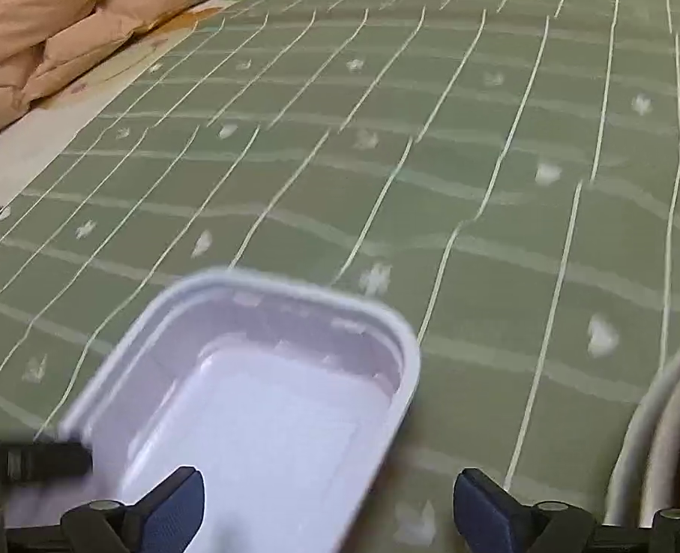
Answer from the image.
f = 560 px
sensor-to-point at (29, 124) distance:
471 mm.
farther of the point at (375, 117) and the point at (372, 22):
The point at (372, 22).
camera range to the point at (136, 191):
339 mm.
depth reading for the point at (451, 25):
415 mm.
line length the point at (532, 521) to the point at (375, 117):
282 mm.
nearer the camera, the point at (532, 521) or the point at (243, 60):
The point at (532, 521).
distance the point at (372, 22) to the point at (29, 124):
333 mm.
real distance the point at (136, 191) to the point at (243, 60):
168 mm.
